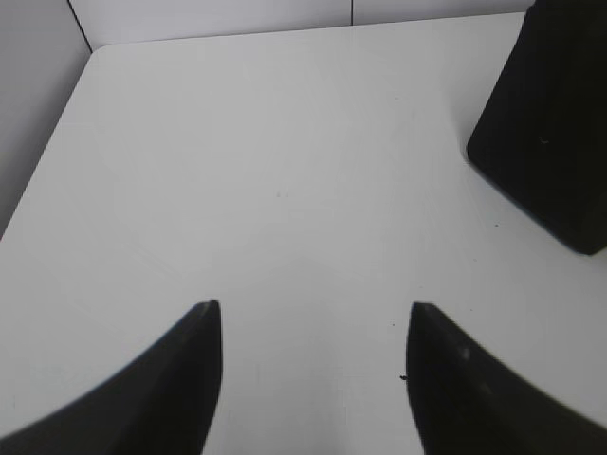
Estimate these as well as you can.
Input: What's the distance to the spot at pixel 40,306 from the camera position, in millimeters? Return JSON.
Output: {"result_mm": 379}
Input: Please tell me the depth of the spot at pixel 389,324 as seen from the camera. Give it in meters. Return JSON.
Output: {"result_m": 0.349}
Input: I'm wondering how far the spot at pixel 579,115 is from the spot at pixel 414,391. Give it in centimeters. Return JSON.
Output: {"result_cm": 29.5}
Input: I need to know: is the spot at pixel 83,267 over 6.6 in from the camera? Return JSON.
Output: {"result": true}
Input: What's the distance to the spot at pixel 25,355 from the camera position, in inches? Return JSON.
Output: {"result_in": 13.8}
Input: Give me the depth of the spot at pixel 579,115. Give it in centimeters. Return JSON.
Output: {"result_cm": 32.8}
